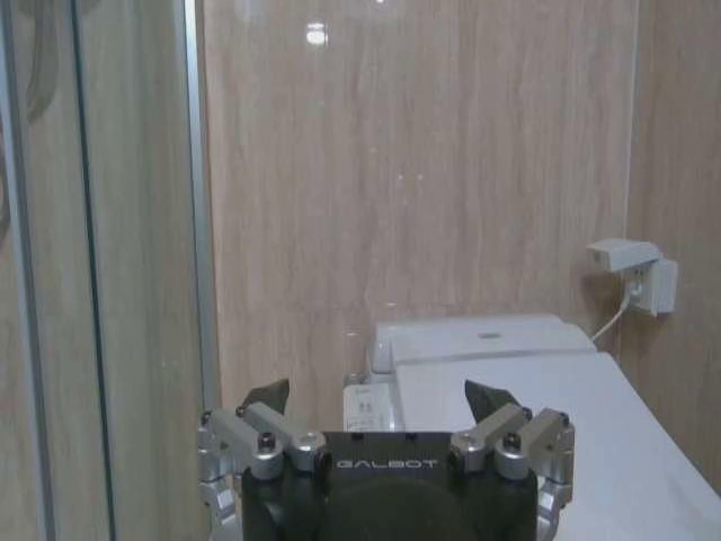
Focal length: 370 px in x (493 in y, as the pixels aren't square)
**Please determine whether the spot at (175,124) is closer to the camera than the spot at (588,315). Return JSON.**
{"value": true}

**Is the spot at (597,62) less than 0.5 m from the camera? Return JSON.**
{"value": false}

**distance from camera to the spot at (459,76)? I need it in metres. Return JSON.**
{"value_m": 0.904}

